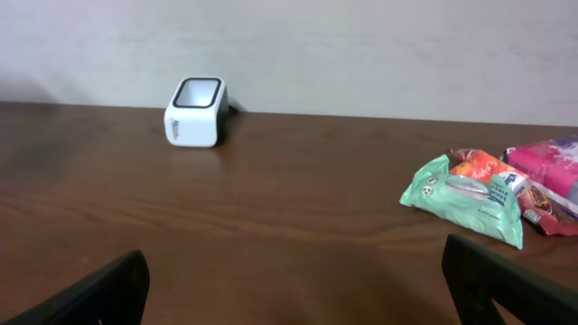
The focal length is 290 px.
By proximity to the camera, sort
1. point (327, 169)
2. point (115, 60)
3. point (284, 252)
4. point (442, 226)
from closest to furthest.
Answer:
1. point (284, 252)
2. point (442, 226)
3. point (327, 169)
4. point (115, 60)

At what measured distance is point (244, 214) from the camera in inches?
13.93

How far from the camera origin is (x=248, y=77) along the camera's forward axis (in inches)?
23.04

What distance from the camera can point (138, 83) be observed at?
62.4cm

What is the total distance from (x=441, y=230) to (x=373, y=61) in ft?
1.108

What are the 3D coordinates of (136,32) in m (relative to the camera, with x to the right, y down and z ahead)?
(-0.292, -0.253, 0.568)

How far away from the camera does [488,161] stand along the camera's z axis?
1.224 feet

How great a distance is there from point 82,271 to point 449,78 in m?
0.620

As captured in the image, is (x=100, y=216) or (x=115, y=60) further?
(x=115, y=60)

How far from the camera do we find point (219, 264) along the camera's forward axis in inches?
11.48

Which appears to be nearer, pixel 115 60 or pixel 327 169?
pixel 327 169

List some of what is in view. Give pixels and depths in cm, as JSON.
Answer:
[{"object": "pink packet", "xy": [552, 164], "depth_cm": 34.7}]

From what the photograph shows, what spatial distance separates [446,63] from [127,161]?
0.573 metres

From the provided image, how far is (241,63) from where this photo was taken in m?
0.573

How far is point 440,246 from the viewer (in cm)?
30.8

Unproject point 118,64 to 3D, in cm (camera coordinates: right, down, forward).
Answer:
(-35.0, -20.2, 60.7)

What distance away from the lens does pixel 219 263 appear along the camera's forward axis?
29.3cm

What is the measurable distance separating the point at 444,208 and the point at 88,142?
1.874 ft
